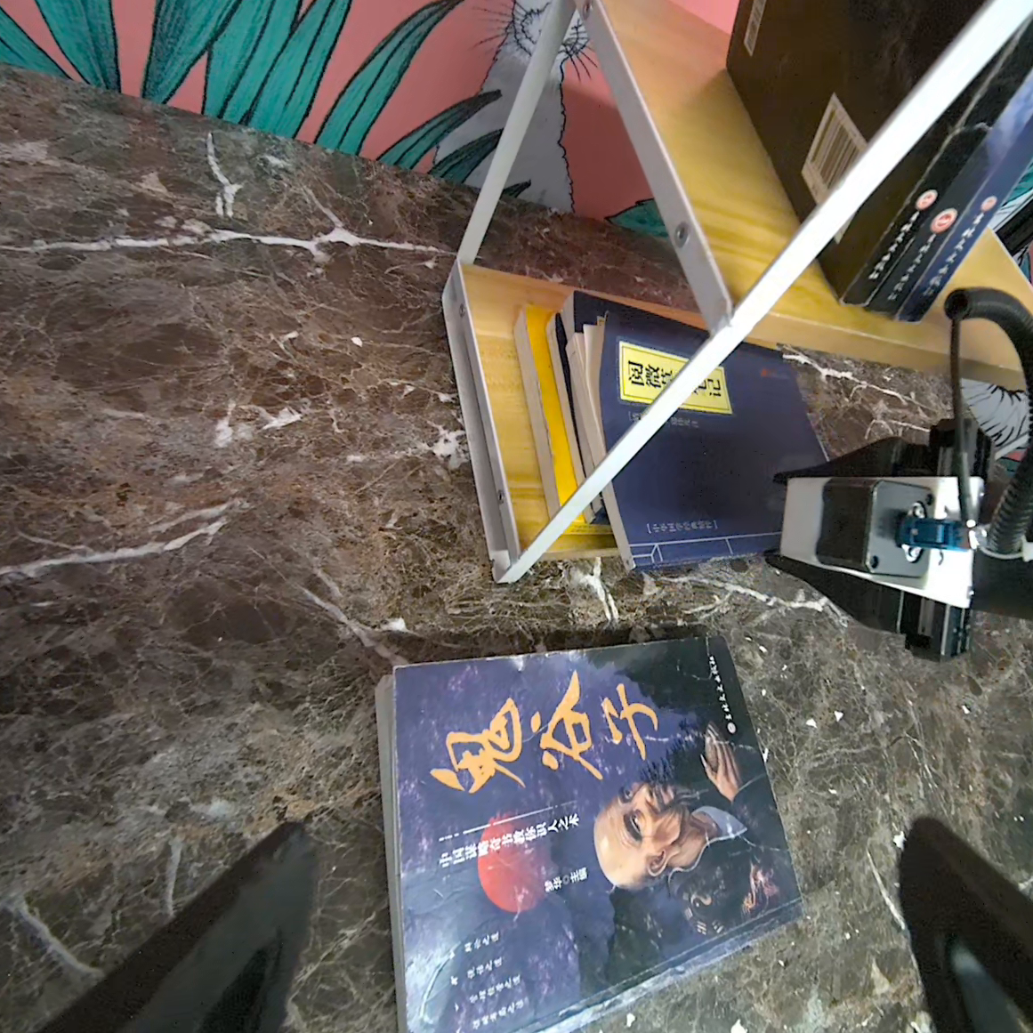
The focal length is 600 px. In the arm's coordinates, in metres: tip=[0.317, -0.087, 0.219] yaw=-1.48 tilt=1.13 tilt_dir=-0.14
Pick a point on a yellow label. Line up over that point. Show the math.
Yellow label: pixel (646, 374)
Spot straight below the gripper: (371, 922)
Gap right in the image ≈ 0.086 m
Gap up in the image ≈ 0.245 m
Image right, in the arm's axes = (cos(yaw), sin(yaw)) = (cos(-1.48), sin(-1.48)) = (0.091, -0.996)
Image up, in the arm's axes = (-sin(yaw), cos(yaw)) = (0.996, 0.091)
Move = gap right * image right + gap up * image up = 0.086 * (0.091, -0.996) + 0.245 * (0.996, 0.091) = (0.252, -0.063) m
Target = tip + move = (0.317, -0.087) + (0.252, -0.063) = (0.569, -0.150) m
Distance to move = sqrt(0.252^2 + (-0.063)^2) = 0.260 m
Lined up before the move (within 0.02 m)? 0.260 >= 0.02, so no
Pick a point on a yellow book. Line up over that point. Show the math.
Yellow book: pixel (538, 410)
Spot straight below the gripper: (371, 922)
Gap right in the image ≈ 0.037 m
Gap up in the image ≈ 0.234 m
Image right, in the arm's axes = (cos(yaw), sin(yaw)) = (cos(-1.48), sin(-1.48)) = (0.091, -0.996)
Image up, in the arm's axes = (-sin(yaw), cos(yaw)) = (0.996, 0.091)
Move = gap right * image right + gap up * image up = 0.037 * (0.091, -0.996) + 0.234 * (0.996, 0.091) = (0.236, -0.016) m
Target = tip + move = (0.317, -0.087) + (0.236, -0.016) = (0.553, -0.103) m
Distance to move = sqrt(0.236^2 + (-0.016)^2) = 0.237 m
Lined up before the move (within 0.02 m)? 0.237 >= 0.02, so no
